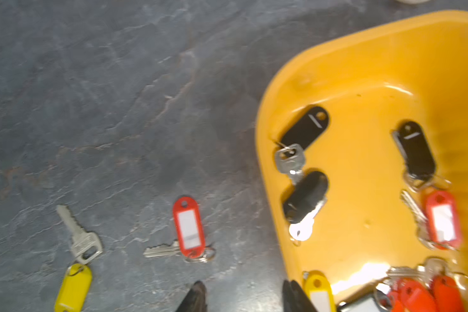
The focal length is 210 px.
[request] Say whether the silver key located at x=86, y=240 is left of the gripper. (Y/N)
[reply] Y
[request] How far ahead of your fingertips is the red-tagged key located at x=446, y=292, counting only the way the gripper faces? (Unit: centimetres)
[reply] 5.4 centimetres forward.
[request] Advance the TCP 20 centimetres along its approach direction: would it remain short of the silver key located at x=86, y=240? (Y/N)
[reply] N
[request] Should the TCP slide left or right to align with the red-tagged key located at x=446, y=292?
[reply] The red-tagged key located at x=446, y=292? right.
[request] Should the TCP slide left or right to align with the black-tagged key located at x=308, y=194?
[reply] That's right.
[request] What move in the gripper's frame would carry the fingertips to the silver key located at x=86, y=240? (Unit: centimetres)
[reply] The gripper should go 13.7 centimetres left, 4.8 centimetres down and 7.7 centimetres forward.
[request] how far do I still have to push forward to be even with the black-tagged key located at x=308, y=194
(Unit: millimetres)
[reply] 88 millimetres forward.
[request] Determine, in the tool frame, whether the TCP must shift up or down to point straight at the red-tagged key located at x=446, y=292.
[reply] It's down.
